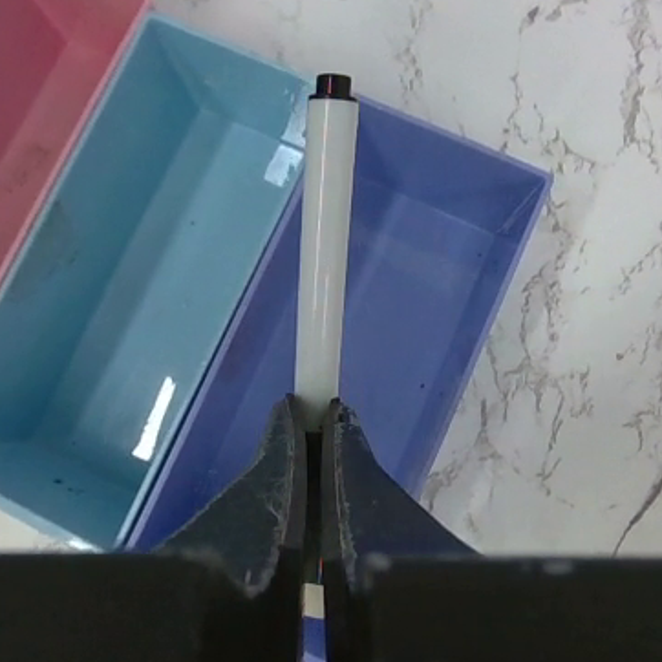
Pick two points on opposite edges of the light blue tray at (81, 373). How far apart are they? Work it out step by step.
Physical span ≈ 16.7 cm
Edges: (11, 510), (240, 52)
Span in the image = √((240 - 11)² + (510 - 52)²) = 512 px
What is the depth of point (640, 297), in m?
0.289
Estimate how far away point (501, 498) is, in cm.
28.0
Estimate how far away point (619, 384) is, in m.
0.284
